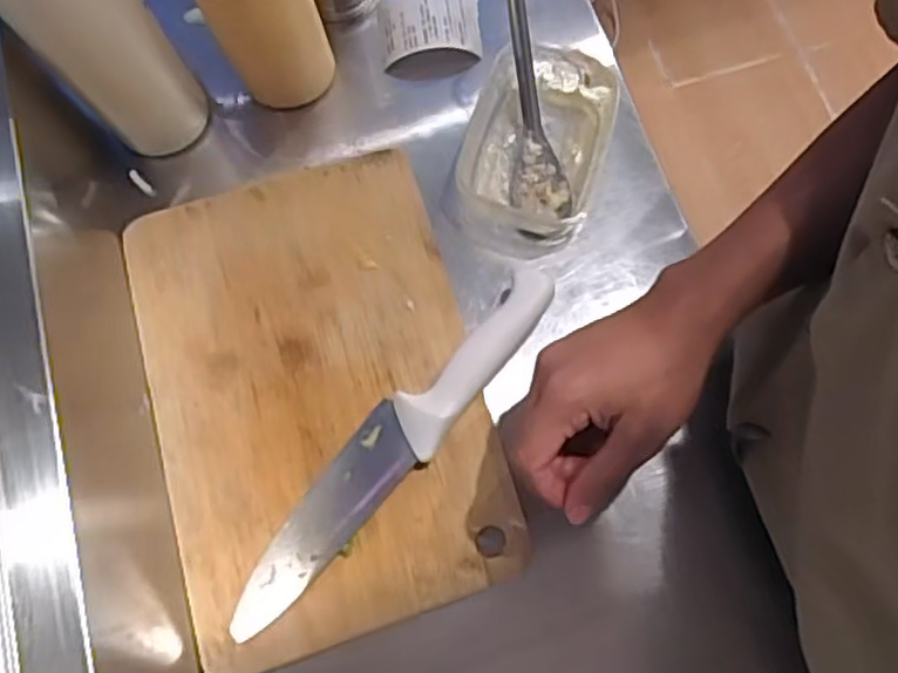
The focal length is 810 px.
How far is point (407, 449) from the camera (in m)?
0.48
